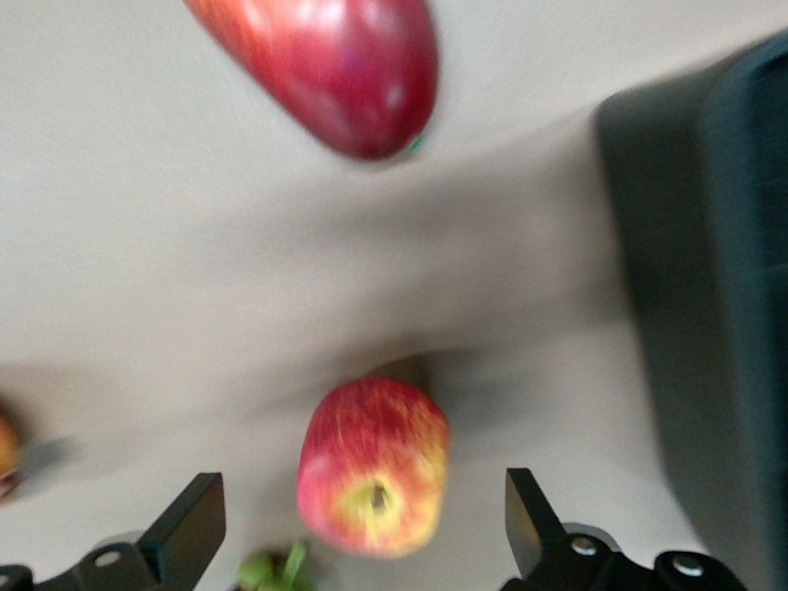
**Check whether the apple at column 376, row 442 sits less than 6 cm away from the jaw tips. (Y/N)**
Y

